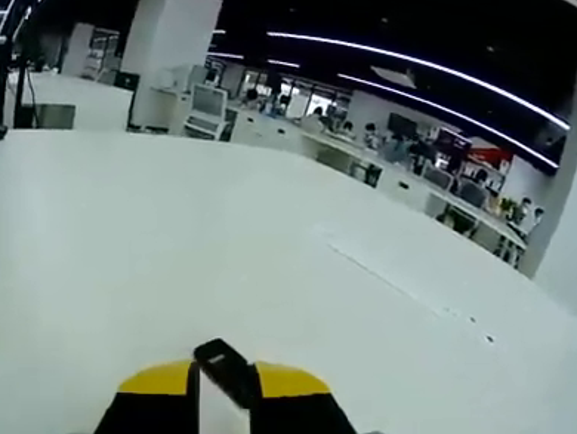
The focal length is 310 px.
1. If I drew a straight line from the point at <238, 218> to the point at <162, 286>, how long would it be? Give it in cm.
I'd say 16.4 centimeters.
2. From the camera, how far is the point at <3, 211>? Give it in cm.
Maybe 18.4 centimeters.
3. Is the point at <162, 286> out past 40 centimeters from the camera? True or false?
false
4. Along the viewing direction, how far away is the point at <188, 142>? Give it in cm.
67.4 centimeters from the camera.
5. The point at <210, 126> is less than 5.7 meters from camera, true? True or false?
true
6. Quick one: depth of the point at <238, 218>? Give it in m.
Roughly 0.346 meters.
